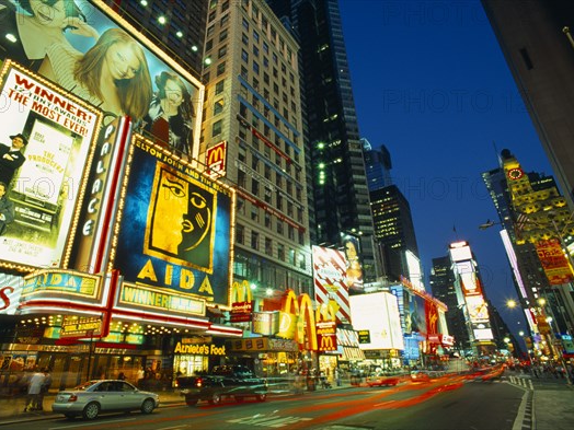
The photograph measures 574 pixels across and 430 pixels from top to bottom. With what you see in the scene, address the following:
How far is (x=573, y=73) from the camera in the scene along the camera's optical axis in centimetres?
2906

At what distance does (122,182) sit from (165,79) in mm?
17309

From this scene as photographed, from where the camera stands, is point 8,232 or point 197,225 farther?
point 197,225

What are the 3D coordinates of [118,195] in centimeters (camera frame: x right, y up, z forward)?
(-1239, 144, 2453)

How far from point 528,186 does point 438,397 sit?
179 feet

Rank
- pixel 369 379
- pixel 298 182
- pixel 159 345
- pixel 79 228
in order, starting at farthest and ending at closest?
pixel 298 182 → pixel 369 379 → pixel 159 345 → pixel 79 228

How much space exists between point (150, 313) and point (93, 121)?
1605 cm

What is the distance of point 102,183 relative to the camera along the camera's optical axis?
24.4 meters

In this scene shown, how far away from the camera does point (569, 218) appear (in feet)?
140

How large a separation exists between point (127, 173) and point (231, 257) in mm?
12204

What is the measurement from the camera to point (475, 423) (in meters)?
11.4

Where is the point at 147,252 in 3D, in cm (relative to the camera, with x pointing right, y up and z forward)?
(-1069, -285, 2556)

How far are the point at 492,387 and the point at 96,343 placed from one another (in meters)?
30.7

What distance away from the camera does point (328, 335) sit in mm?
41835

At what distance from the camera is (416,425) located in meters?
11.2

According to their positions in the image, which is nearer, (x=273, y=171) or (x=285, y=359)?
(x=285, y=359)

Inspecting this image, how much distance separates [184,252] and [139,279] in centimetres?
492

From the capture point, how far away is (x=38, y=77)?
78.1 ft

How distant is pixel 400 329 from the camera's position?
74900mm

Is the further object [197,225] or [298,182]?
[298,182]

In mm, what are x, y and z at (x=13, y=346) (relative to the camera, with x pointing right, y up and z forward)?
(-18216, -8755, 21890)

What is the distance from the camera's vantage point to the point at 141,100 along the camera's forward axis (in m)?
33.5

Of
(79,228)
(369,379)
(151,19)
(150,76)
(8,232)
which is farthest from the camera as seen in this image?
(151,19)
